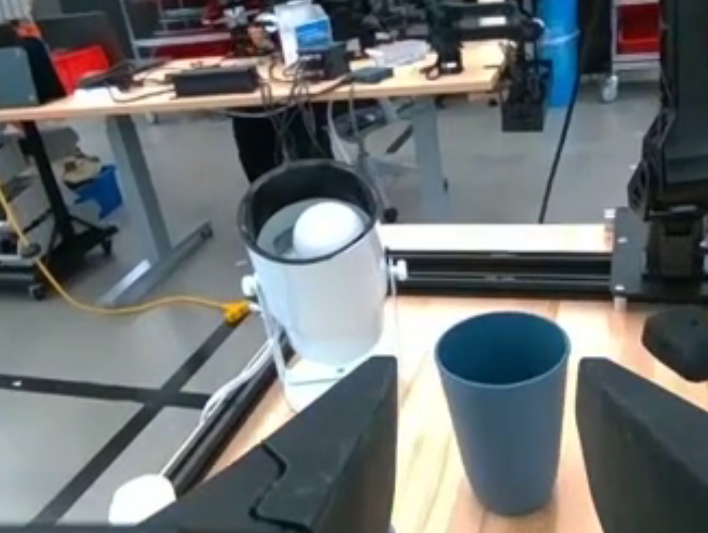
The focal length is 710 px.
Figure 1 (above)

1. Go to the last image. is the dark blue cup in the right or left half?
Right
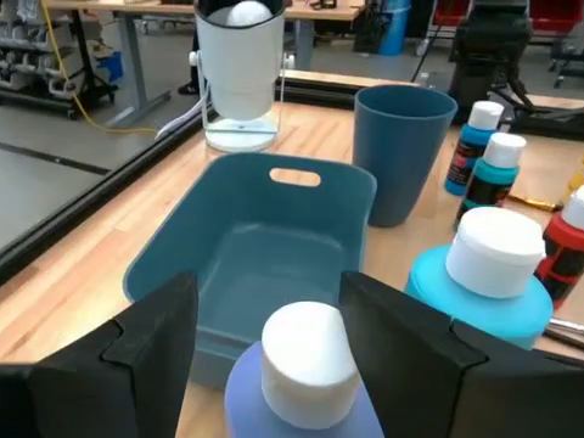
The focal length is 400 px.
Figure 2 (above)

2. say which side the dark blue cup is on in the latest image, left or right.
Right
